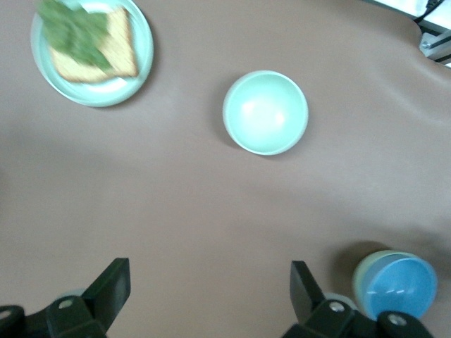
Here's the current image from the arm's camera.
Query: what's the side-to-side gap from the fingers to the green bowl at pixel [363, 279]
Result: Right: 24.6 centimetres
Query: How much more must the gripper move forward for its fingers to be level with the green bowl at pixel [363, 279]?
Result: 29.3 centimetres
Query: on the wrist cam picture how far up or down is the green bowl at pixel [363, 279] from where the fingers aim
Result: Down: 15.0 centimetres
